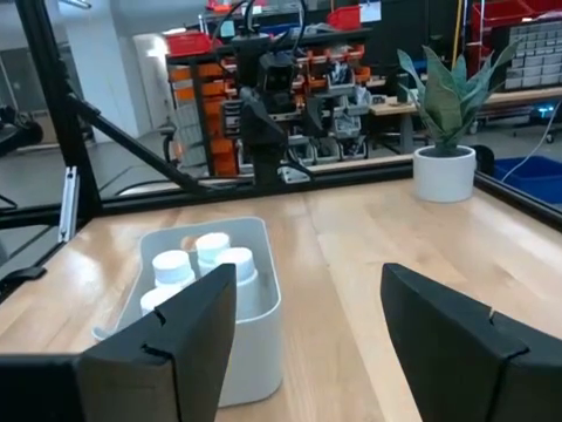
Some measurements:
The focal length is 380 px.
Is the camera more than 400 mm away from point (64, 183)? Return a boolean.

true

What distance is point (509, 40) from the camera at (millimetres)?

2263

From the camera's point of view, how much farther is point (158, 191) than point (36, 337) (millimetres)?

391

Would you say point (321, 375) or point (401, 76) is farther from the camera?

point (401, 76)

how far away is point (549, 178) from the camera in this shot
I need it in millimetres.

2505

